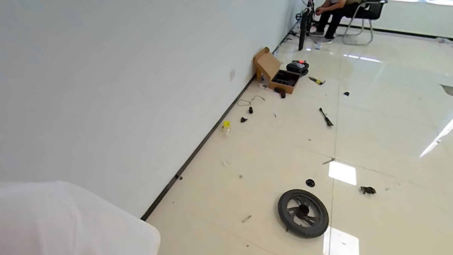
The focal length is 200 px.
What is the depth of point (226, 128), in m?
1.693
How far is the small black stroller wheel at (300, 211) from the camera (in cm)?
115.7
